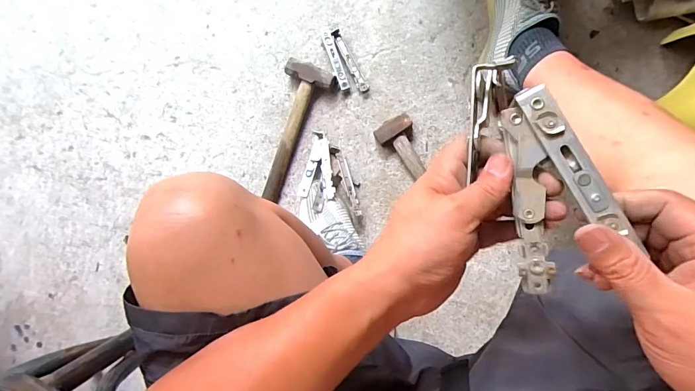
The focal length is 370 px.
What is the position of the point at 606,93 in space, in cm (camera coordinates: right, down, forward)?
(34.6, -13.6, 49.0)

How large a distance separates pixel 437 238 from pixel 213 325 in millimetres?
191

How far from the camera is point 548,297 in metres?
0.386

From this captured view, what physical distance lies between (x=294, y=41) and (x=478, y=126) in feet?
2.179

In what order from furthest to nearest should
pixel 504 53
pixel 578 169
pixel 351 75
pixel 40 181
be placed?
pixel 40 181, pixel 351 75, pixel 504 53, pixel 578 169

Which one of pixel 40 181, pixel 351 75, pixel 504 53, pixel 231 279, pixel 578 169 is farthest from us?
pixel 40 181

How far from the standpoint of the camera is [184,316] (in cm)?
29.3

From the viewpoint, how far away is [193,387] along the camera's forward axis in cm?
26.3

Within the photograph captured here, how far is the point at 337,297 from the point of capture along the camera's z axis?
0.886ft

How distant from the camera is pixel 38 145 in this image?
92.1cm

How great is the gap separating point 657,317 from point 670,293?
0.015m

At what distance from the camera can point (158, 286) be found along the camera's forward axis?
11.71 inches

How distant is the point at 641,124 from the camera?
0.428 meters

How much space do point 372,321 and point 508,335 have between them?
0.195 metres

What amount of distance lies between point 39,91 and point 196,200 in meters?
0.935

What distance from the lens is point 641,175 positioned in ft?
1.285

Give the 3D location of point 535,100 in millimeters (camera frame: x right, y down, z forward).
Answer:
(133, -67, 259)

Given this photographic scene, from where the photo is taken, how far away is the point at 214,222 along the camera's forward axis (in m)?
0.303

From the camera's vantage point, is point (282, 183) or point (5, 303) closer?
point (282, 183)

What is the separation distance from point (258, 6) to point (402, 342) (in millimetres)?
784

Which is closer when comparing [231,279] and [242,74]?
[231,279]

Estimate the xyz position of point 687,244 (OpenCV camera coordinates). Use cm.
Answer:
(20.3, 2.9, 22.0)

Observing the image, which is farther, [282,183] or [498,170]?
[282,183]
